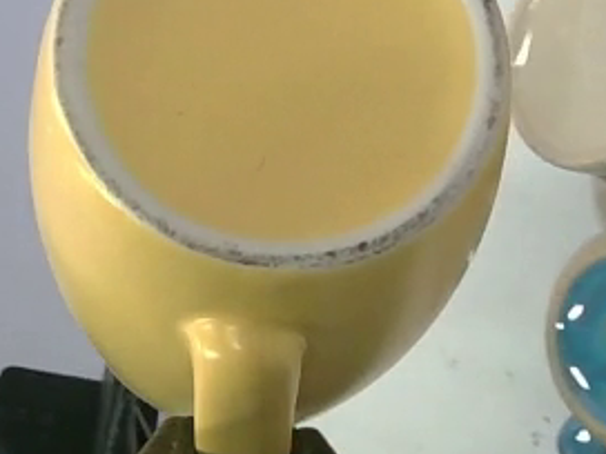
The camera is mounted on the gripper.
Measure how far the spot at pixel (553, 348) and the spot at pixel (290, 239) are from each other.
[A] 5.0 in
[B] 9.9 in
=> [B]
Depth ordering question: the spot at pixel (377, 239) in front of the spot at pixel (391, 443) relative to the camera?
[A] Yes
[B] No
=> [A]
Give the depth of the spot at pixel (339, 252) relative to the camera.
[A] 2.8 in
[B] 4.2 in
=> [B]
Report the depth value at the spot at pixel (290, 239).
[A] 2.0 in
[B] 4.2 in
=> [B]
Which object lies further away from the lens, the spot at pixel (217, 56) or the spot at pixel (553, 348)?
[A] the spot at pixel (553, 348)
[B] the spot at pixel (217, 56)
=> [A]
